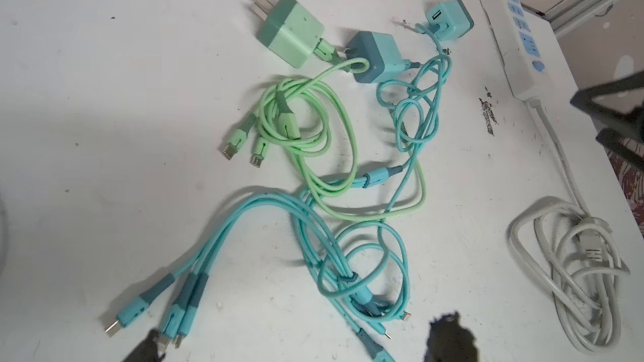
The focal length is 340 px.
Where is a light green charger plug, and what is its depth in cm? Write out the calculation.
Pixel: (290, 33)
Edges: (255, 0), (321, 59)
Apparent span = √((321 − 255)² + (59 − 0)²) = 89 px
Real span ≈ 7.7 cm
Depth = focal length × real span ÷ apparent span = 340 × 7.7 ÷ 89 = 29.4 cm
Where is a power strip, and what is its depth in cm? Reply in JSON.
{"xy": [530, 81], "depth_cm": 44.5}
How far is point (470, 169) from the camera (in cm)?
36.4
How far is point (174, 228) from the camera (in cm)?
20.8
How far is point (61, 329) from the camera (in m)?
0.168
